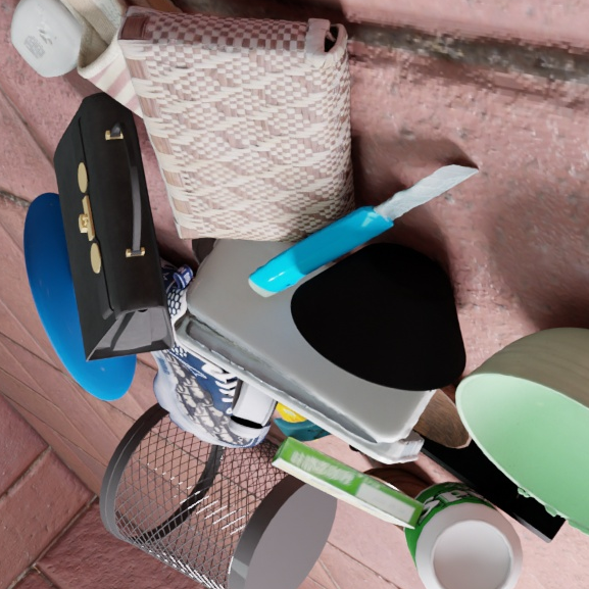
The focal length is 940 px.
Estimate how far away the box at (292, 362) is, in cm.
72.5
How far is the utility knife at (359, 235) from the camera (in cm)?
59.5
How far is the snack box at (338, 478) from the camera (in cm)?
87.1
